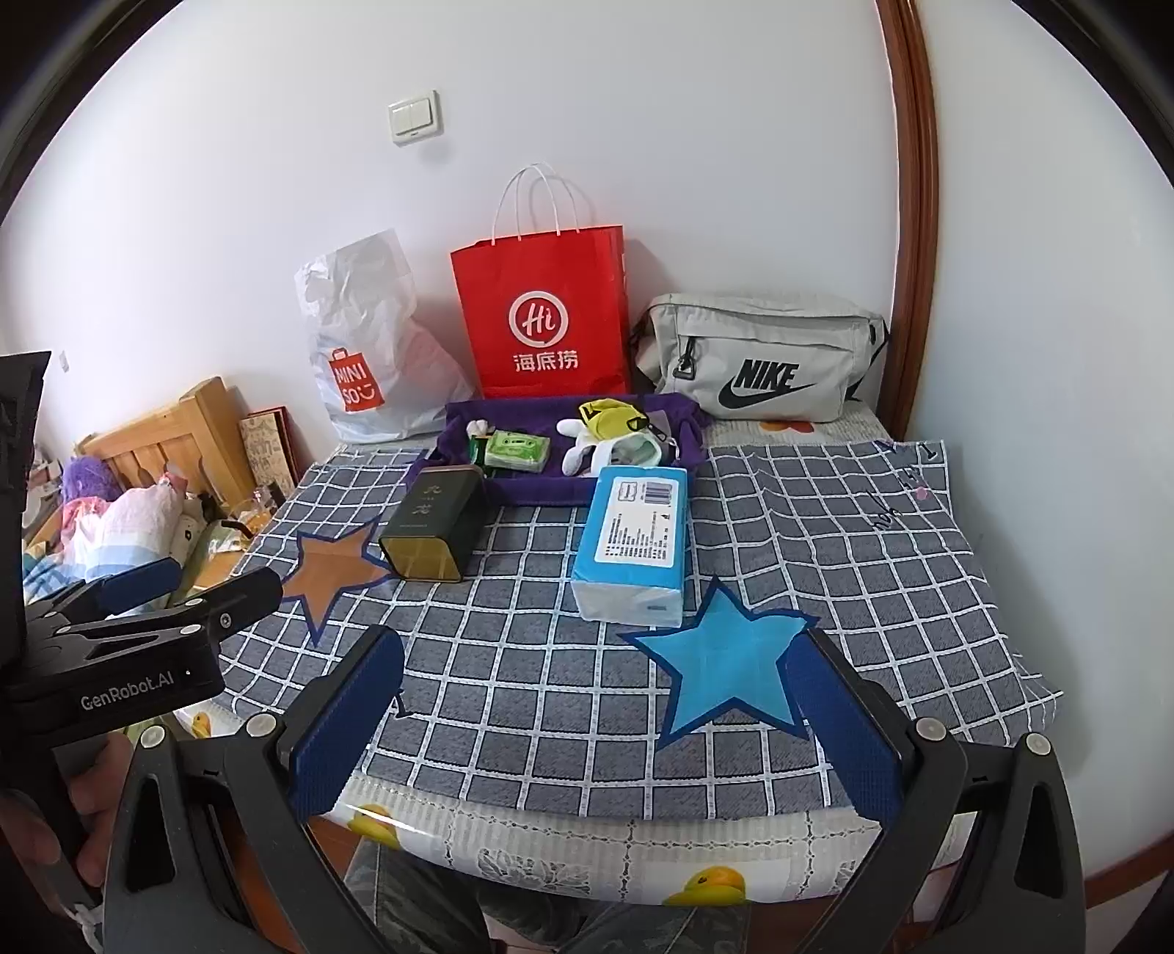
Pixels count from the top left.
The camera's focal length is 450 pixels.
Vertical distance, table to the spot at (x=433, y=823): 0.0 cm
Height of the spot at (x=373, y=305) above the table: 22.8 cm
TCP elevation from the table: 21.2 cm
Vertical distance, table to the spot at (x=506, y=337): 13.0 cm
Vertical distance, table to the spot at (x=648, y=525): 5.5 cm
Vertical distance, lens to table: 32.1 cm
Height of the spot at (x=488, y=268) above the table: 23.6 cm
